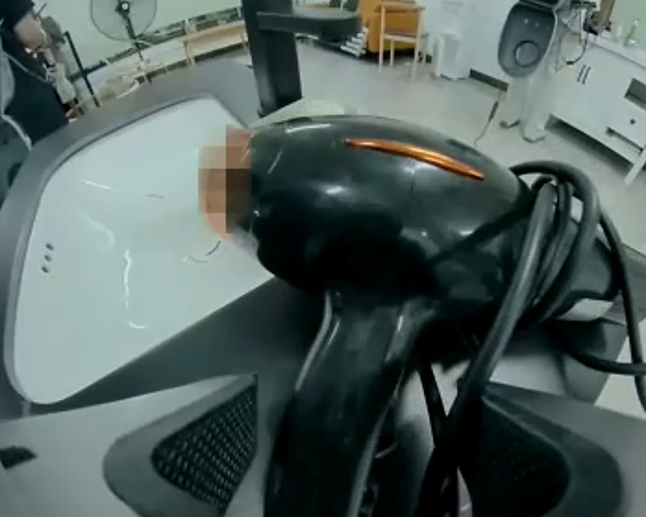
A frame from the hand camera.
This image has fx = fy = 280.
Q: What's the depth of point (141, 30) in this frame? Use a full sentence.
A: The camera is separated from point (141, 30) by 2.90 metres.
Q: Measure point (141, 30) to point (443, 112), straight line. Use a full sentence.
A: The straight-line distance between point (141, 30) and point (443, 112) is 4.14 metres.
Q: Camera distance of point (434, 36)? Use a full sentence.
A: Judging by eye, point (434, 36) is 2.24 metres from the camera.
